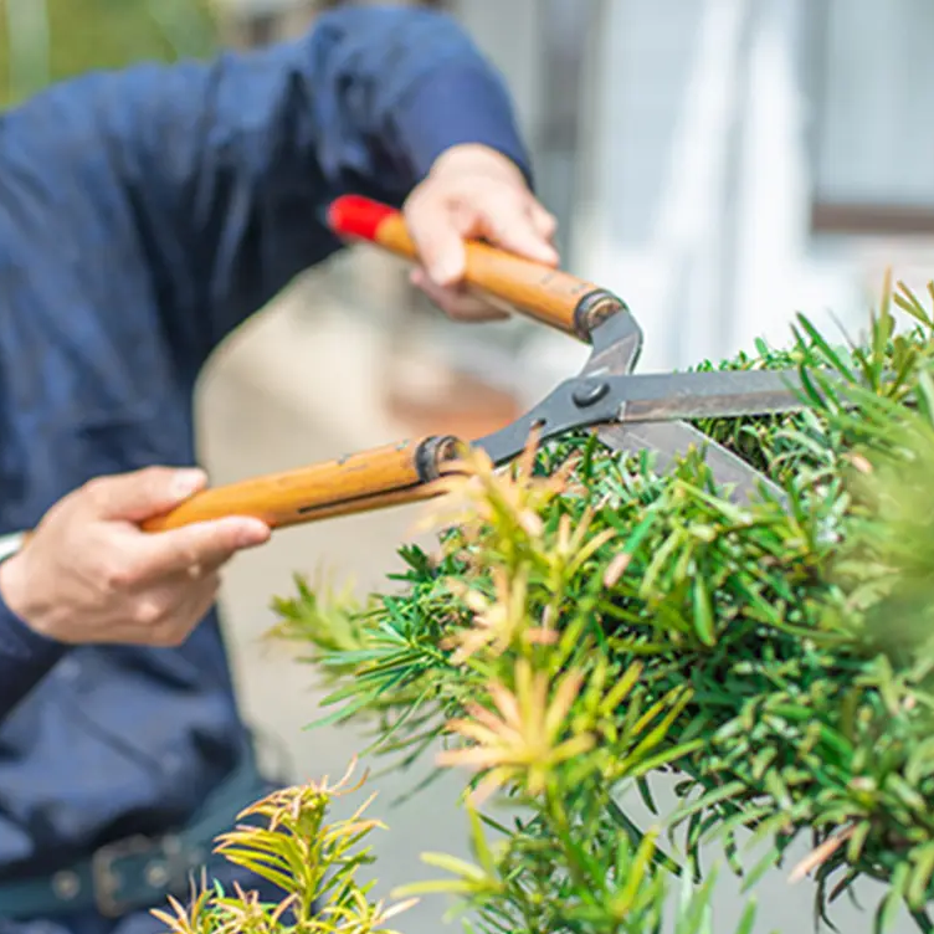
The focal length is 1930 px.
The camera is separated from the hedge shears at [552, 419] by 90 cm.
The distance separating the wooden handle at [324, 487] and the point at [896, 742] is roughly 37 cm.
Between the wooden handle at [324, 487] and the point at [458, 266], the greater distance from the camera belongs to the point at [458, 266].
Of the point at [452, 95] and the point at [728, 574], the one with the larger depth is the point at [452, 95].
